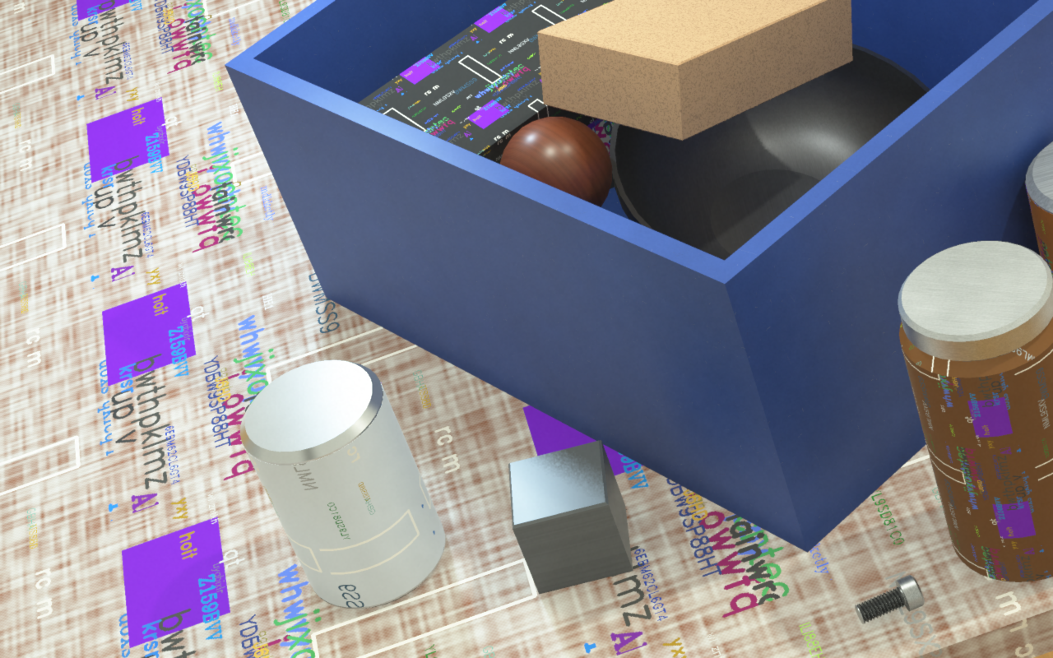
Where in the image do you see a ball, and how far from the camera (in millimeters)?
(562,157), 1292 millimeters

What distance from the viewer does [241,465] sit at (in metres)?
1.38

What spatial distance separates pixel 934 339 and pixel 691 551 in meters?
0.21

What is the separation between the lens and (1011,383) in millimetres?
1059

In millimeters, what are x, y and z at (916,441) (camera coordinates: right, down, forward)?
(193, 55, 1224)

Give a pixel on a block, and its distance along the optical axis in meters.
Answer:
(569,517), 1.196 meters

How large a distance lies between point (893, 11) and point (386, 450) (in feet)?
1.31

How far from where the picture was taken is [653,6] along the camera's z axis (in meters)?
1.32

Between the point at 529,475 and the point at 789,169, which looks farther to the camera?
the point at 789,169

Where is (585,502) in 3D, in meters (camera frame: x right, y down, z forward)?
(0.028, 0.084, 1.196)

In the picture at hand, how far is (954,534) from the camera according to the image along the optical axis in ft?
3.75

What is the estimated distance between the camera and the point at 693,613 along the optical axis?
1186 millimetres

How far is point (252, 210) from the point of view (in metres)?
1.57

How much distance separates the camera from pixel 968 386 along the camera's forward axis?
106.2 cm

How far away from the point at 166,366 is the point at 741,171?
36.0 cm

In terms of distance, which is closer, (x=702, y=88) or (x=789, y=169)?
(x=702, y=88)

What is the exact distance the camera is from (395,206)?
131.7 cm

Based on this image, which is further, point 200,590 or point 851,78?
point 851,78

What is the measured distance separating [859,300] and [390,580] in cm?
27.6
